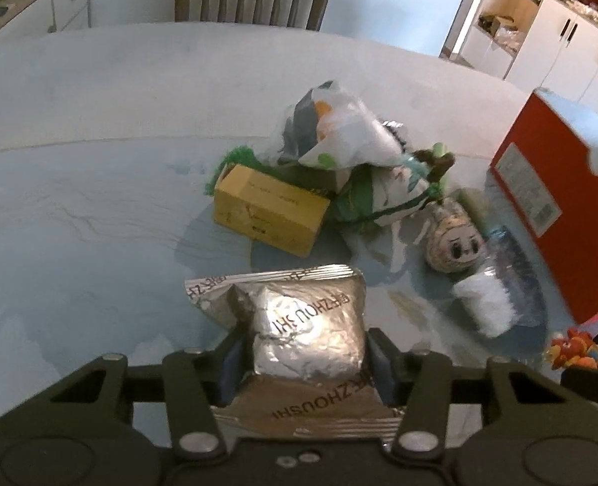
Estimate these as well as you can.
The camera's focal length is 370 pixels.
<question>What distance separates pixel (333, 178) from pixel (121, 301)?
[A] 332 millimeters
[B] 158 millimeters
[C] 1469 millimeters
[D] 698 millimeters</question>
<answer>[B] 158 millimeters</answer>
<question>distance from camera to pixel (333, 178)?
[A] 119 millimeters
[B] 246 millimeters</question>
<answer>[B] 246 millimeters</answer>
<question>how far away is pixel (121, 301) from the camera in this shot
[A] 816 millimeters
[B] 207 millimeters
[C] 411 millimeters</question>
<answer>[B] 207 millimeters</answer>
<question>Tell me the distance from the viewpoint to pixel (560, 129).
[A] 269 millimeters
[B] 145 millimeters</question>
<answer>[A] 269 millimeters</answer>
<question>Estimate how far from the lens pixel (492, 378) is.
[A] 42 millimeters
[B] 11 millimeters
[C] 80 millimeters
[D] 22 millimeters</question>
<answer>[C] 80 millimeters</answer>
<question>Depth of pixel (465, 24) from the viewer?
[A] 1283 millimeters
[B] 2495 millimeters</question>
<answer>[B] 2495 millimeters</answer>
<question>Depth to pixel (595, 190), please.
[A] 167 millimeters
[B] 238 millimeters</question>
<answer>[B] 238 millimeters</answer>
